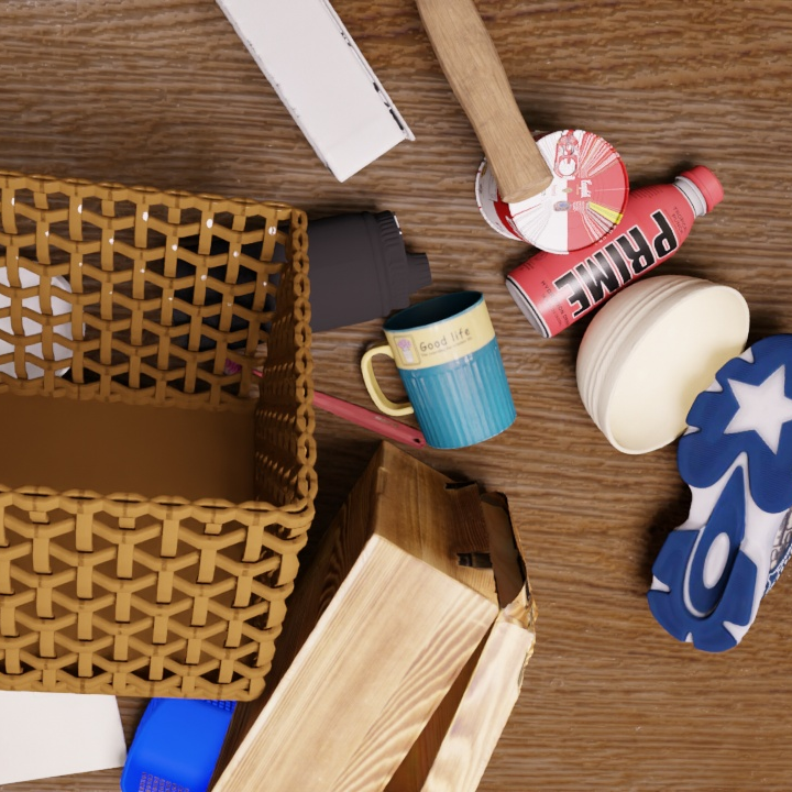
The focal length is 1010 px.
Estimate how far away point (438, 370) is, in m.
0.78
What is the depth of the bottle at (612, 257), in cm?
80.6
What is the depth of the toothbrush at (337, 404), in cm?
84.8
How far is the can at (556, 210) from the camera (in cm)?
76.4
